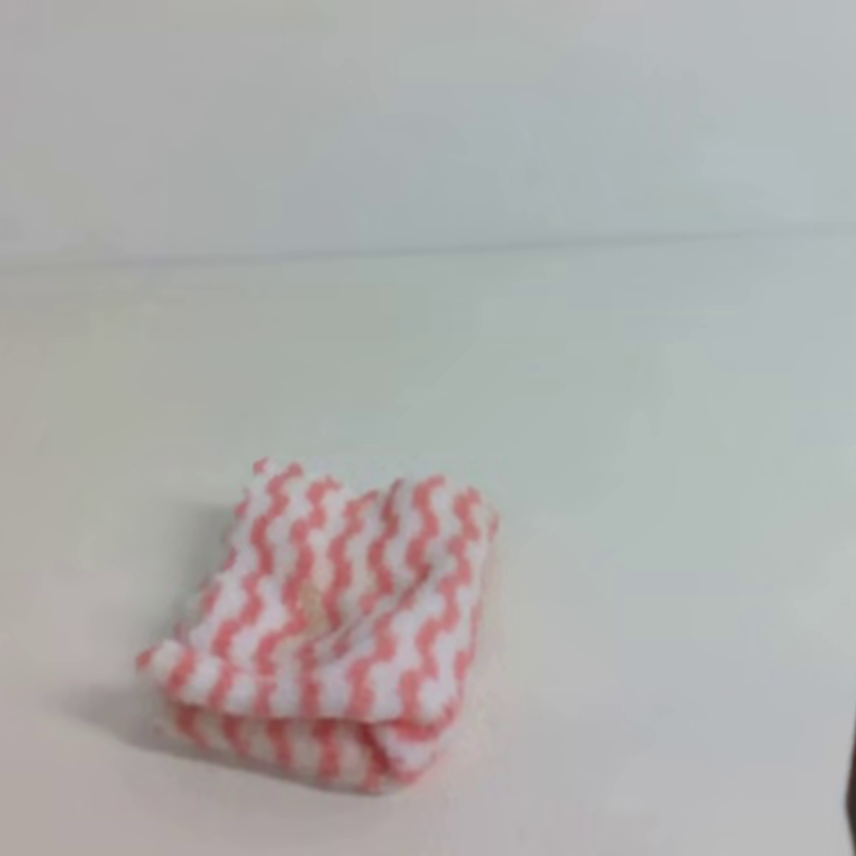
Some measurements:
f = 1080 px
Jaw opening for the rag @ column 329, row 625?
About 4 inches.
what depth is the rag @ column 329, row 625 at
About 13 inches.
